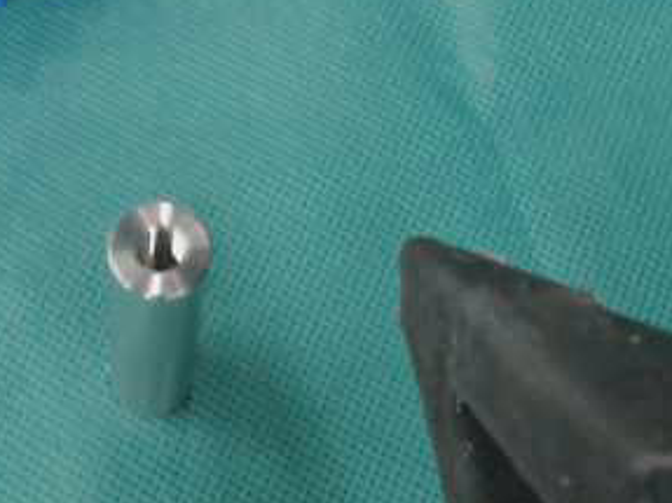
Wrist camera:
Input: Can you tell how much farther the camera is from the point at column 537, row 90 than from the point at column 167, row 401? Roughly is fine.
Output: About 33 mm
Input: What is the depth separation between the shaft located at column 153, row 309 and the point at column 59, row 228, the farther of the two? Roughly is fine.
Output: About 47 mm
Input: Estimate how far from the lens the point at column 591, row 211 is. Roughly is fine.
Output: About 214 mm
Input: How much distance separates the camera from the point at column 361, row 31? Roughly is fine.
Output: About 222 mm
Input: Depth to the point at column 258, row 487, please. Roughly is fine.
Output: About 192 mm
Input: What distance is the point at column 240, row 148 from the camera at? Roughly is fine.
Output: About 212 mm
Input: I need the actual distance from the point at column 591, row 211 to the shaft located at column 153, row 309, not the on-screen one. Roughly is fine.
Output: About 79 mm
